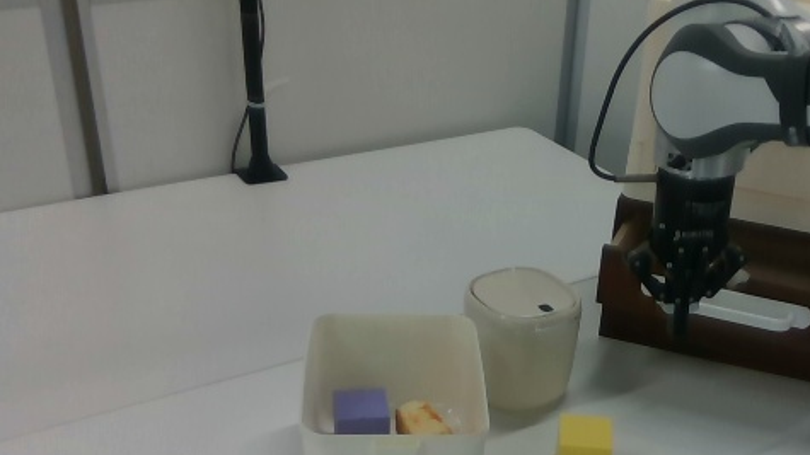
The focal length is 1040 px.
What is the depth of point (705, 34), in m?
0.792
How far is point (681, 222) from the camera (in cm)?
98.1
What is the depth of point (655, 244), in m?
1.011
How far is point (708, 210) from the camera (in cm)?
97.3
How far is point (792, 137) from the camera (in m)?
0.753
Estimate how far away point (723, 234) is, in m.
1.019
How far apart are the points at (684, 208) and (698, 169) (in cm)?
4.3
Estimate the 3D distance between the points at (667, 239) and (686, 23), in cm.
20.6
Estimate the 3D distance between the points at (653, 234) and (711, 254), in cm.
6.5
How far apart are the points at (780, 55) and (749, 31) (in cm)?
6.7
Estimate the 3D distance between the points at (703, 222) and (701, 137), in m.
0.177
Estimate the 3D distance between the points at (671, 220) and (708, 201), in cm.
4.0
